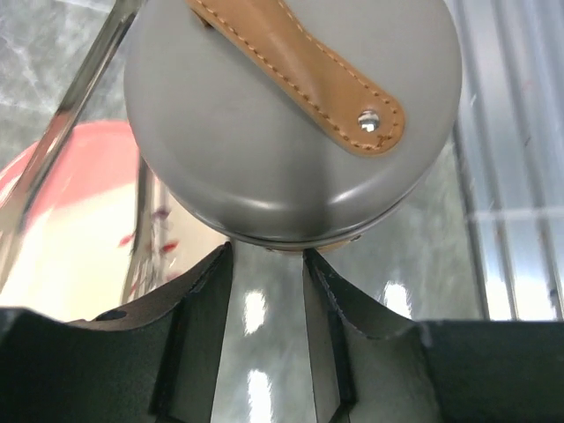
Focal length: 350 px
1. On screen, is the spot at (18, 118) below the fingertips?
no
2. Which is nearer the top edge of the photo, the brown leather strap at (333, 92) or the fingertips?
the brown leather strap at (333, 92)
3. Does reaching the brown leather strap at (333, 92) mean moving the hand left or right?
right
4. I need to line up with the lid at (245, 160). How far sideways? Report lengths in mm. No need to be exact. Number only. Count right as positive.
-4
